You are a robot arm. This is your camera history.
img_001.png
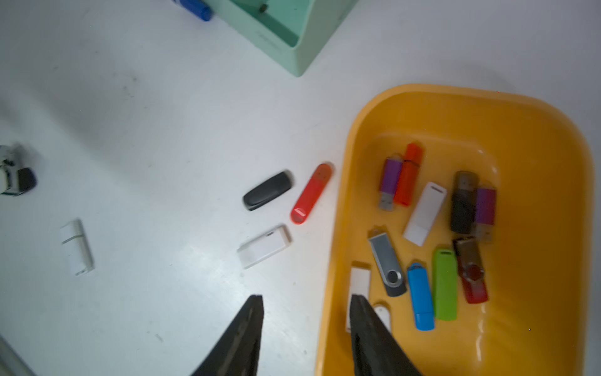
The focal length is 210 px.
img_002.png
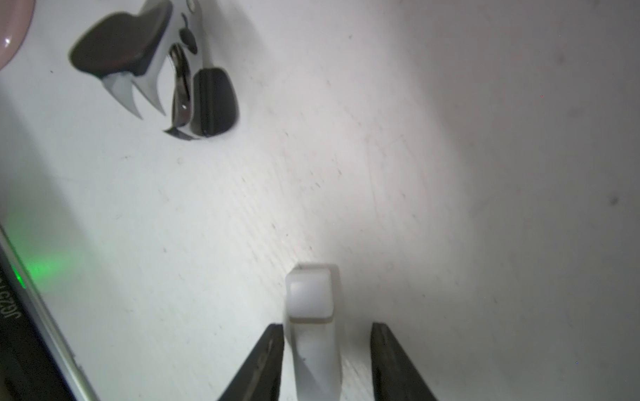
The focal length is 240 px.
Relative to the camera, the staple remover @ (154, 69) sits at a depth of 76 millimeters.
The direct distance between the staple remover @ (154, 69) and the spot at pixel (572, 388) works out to 168 millimeters.
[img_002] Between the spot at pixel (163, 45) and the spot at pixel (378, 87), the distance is 68 millimeters.
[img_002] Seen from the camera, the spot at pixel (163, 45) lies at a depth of 71 millimeters.
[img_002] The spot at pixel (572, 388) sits 78 millimeters from the camera.
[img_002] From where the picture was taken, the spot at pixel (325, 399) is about 89 millimeters away.
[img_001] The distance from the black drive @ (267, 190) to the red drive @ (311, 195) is 45 millimeters.
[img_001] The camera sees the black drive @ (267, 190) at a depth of 214 millimeters.
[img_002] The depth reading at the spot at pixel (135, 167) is 97 millimeters.
